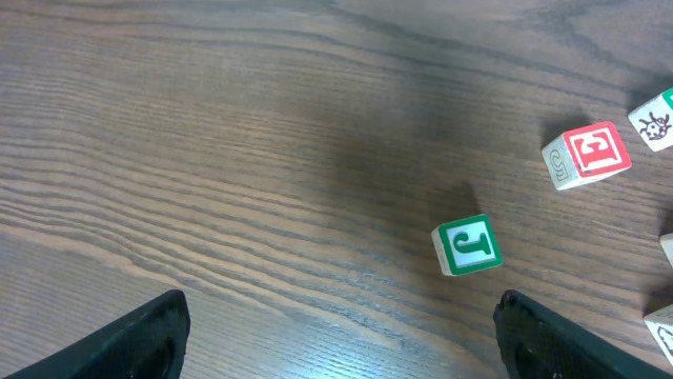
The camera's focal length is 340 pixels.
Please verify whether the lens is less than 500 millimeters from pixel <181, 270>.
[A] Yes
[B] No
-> A
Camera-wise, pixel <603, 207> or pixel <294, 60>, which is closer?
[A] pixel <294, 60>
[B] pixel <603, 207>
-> B
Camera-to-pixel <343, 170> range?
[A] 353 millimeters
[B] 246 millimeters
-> B
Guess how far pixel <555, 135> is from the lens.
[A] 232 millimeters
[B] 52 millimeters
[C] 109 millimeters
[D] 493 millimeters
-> A
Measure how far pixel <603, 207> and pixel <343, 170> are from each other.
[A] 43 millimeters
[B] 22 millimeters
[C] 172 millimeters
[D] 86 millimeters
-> C
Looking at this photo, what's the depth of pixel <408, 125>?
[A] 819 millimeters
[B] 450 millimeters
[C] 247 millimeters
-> C
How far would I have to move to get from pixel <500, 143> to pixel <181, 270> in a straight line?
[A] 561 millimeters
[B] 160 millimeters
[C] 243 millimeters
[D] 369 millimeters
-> C
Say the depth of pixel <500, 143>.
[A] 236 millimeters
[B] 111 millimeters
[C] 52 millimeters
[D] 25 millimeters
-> A
